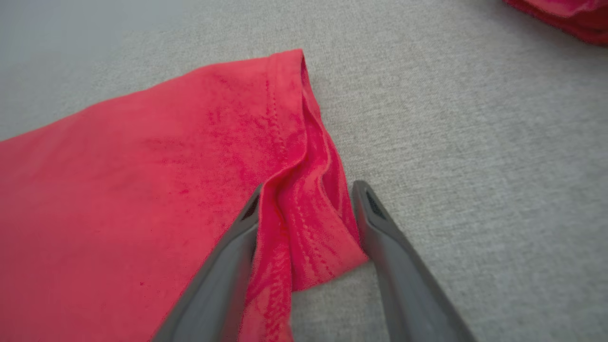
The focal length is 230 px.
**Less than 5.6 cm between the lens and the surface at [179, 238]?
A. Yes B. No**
B.

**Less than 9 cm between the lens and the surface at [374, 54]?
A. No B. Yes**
A.

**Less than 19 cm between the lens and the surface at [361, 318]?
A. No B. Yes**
B.

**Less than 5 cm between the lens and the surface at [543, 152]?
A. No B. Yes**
A.

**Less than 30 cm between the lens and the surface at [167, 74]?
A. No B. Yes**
B.

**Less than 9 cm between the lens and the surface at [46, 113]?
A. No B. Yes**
A.

